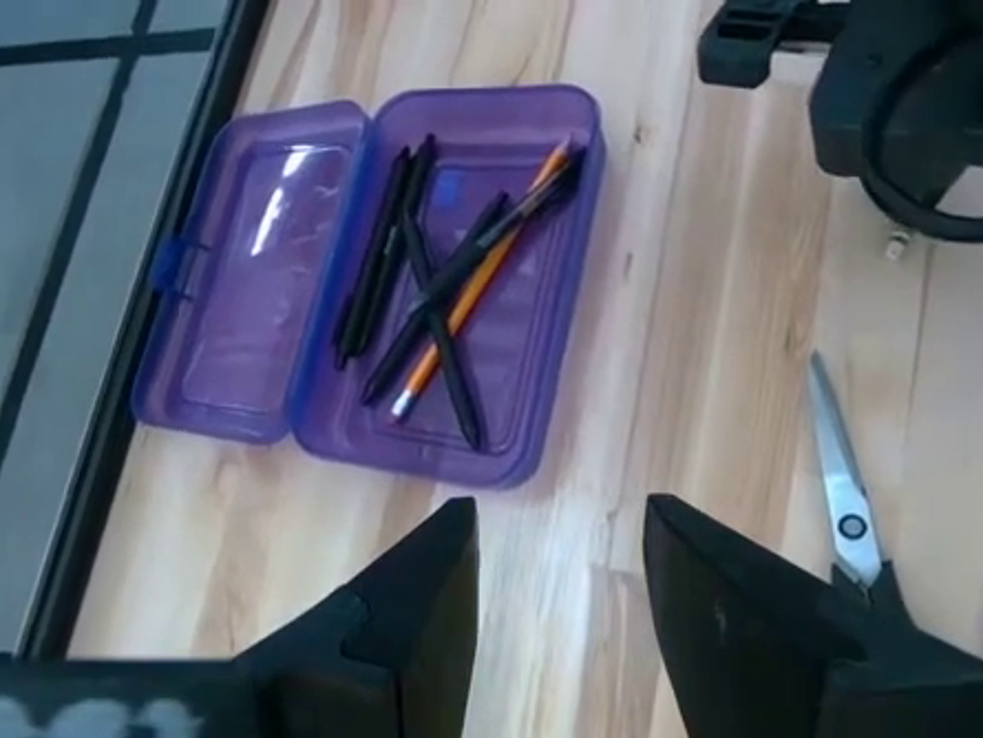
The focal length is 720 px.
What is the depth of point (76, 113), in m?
1.982
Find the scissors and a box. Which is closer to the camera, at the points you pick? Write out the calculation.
Scissors: pixel (862, 573), depth: about 29.9 cm
Box: pixel (239, 383), depth: about 44.3 cm
Compare the depths: 29.9 < 44.3
Closer to the camera: scissors
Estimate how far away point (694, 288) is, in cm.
36.1
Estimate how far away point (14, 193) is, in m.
1.985
